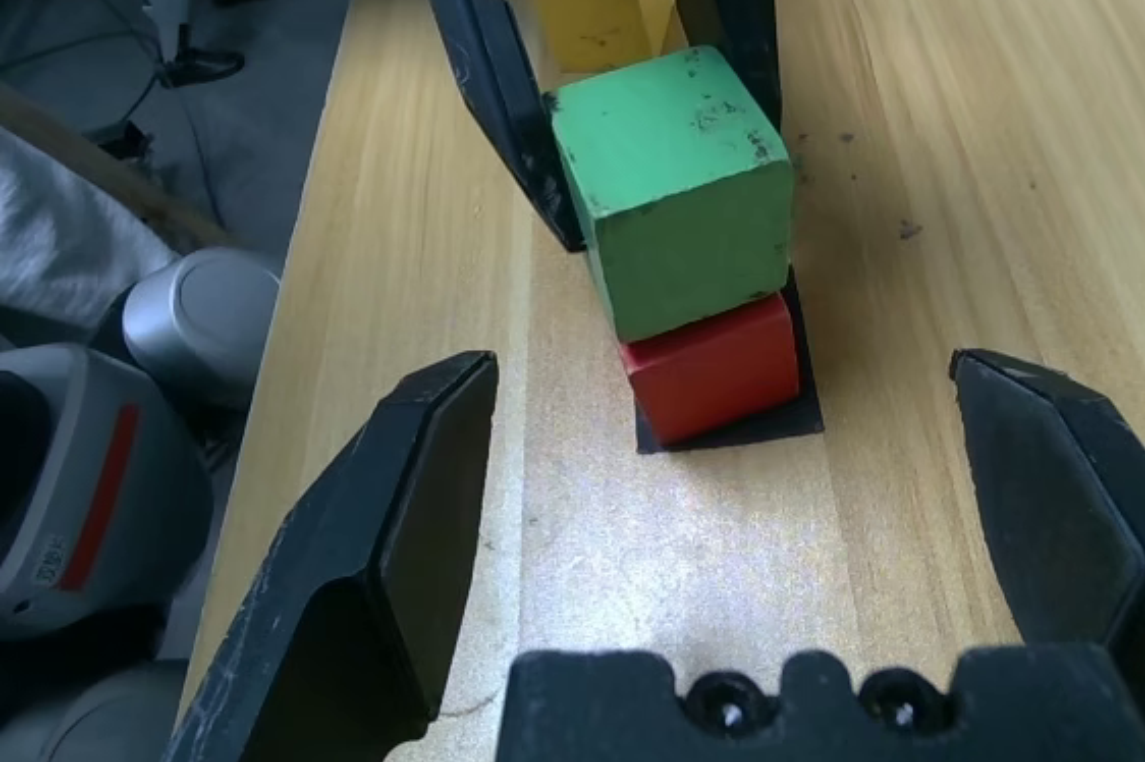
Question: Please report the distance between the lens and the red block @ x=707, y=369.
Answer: That's 0.189 meters.

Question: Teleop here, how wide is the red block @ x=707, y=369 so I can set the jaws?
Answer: Around 0.040 meters across.

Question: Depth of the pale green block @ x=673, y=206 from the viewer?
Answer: Depth: 0.153 meters.

